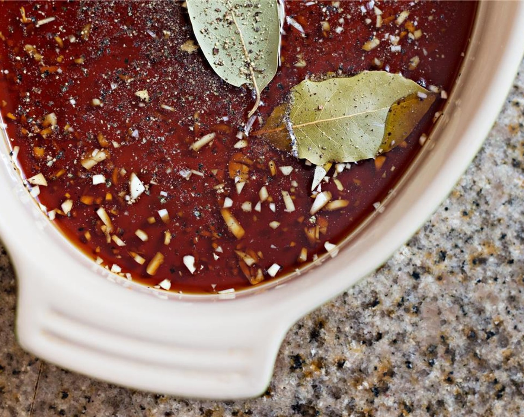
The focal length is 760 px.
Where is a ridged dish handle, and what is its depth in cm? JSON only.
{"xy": [146, 338], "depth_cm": 26.5}
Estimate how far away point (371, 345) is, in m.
0.302
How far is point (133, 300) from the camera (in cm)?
28.3
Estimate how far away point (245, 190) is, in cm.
28.5
